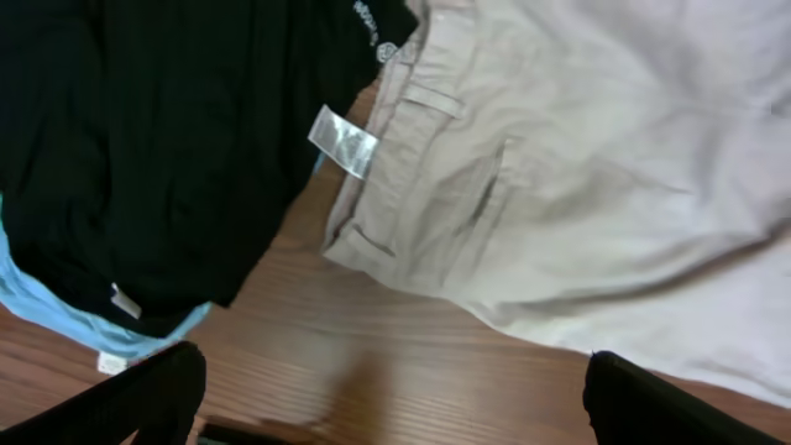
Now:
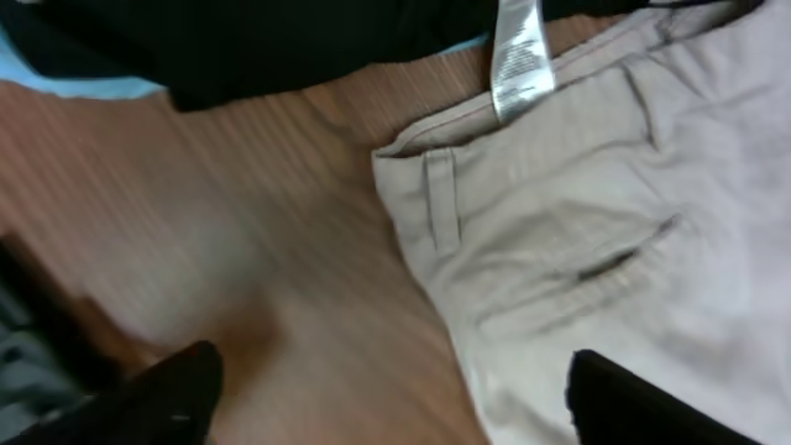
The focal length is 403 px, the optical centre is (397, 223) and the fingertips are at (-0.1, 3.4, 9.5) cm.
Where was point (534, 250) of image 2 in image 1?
[438, 226]
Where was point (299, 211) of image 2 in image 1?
[318, 300]
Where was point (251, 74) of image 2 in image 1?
[241, 266]
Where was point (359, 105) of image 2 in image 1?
[302, 229]
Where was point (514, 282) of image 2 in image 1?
[441, 251]
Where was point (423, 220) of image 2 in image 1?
[369, 262]
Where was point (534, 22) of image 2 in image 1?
[340, 121]
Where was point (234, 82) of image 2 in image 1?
[236, 275]
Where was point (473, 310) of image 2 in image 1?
[433, 281]
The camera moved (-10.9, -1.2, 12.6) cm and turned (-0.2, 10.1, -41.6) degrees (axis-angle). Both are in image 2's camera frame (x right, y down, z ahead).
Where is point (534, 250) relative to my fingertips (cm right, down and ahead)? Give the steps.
In image 1: (438, 226)
Lens distortion: small
With the camera's turn undone = (438, 226) rotated by (0.2, -10.1, 41.6) degrees = (361, 226)
Parallax in x = 361 - 534 = -173 px
Pixels from centre = 361 - 397 = -36 px
Depth = (focal length * move right - pixels from centre * move ahead) / parallax = (403 * (-10.9) - (-36) * 12.6) / (-173) = (-4392.7 - (-453.6)) / (-173) = -3939.1 / (-173) = 22.8 cm
Right of the camera = (x - centre x) * depth / focal length = (534 - 397) * 22.8 / 403 = 7.8 cm
Down from the camera = (y - centre y) * depth / focal length = (250 - 223) * 22.8 / 403 = 1.5 cm
From the fingertips = (right, down, depth) - fingertips = (7.8, 1.5, 22.8) - (-0.1, 3.4, 9.5) = (7.9, -1.9, 13.3) cm
Between the fingers? no
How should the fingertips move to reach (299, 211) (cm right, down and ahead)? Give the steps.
In image 1: (318, 300)
Lens distortion: small
With the camera's turn undone = (318, 300) rotated by (0.2, -10.1, 41.6) degrees = (213, 201)
Parallax in x = 213 - 299 = -86 px
Pixels from centre = 213 - 397 = -184 px
Depth = (focal length * move right - pixels from centre * move ahead) / parallax = (403 * (-10.9) - (-184) * 12.6) / (-86) = (-4392.7 - (-2318.4)) / (-86) = -2074.3 / (-86) = 24.1 cm
Right of the camera = (x - centre x) * depth / focal length = (299 - 397) * 24.1 / 403 = -5.9 cm
Down from the camera = (y - centre y) * depth / focal length = (211 - 223) * 24.1 / 403 = -0.7 cm
From the fingertips = (right, down, depth) - fingertips = (-5.9, -0.7, 24.1) - (-0.1, 3.4, 9.5) = (-5.8, -4.1, 14.6) cm
Between the fingers? no
